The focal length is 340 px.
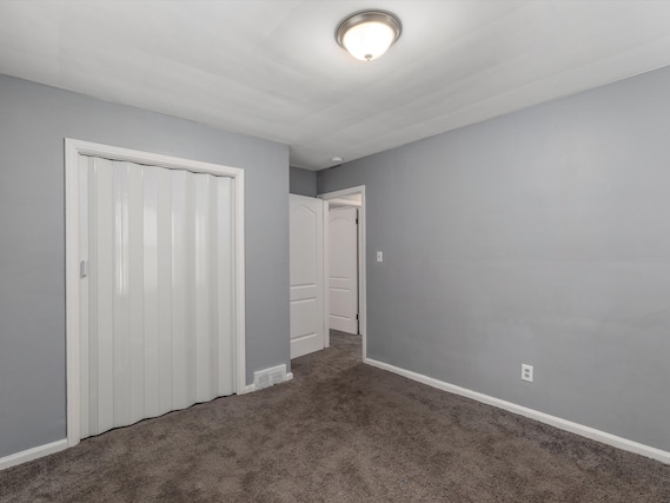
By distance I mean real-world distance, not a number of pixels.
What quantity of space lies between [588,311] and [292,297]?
290 centimetres

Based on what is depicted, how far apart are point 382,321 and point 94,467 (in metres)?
2.69

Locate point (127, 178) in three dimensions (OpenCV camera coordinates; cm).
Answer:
(-157, -55, 251)

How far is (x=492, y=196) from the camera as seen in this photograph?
2861mm

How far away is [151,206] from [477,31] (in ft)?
8.12

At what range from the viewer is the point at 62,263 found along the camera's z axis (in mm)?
2177

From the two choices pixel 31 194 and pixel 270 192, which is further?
pixel 270 192

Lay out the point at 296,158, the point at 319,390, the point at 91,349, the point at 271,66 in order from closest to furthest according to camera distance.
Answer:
the point at 271,66 < the point at 91,349 < the point at 319,390 < the point at 296,158

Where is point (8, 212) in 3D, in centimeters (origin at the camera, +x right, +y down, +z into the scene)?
(-200, -24, 201)

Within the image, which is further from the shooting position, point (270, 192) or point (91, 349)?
point (270, 192)

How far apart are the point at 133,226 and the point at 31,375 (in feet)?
3.73

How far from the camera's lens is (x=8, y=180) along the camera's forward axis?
2.01 meters

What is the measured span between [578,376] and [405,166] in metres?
2.30

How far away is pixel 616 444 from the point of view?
7.34 feet

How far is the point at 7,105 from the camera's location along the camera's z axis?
2015 mm

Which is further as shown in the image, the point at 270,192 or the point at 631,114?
the point at 270,192

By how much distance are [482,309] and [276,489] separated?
210 centimetres

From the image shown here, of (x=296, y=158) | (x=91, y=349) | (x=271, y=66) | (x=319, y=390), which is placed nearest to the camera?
(x=271, y=66)

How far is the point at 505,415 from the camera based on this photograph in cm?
267

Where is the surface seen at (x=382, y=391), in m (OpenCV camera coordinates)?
(0.43, 1.30, 3.12)

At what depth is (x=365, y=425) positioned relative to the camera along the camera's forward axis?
2507 mm

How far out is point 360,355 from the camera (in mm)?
4238

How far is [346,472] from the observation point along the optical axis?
197 cm
